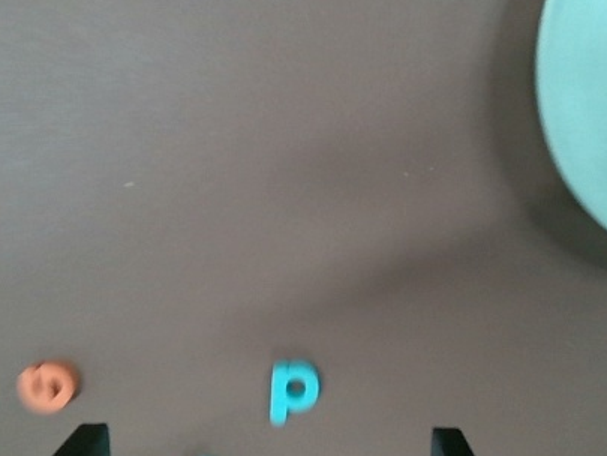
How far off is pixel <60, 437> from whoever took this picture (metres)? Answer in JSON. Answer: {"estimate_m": 0.31}
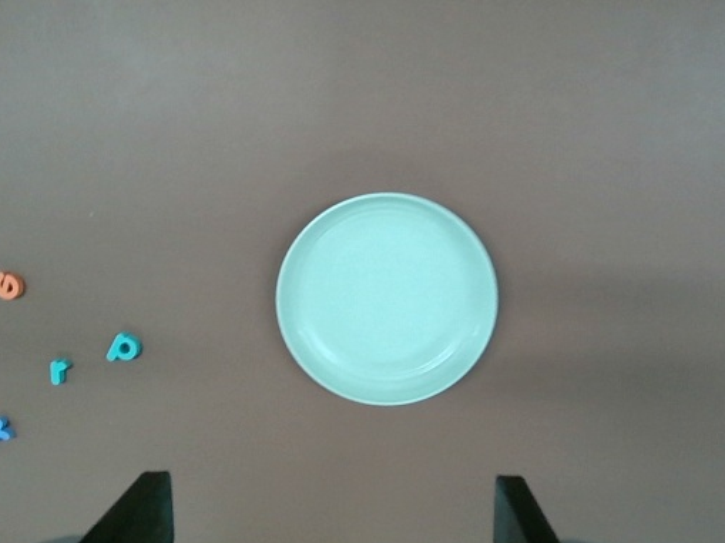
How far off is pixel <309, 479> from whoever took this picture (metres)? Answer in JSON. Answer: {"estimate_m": 0.57}
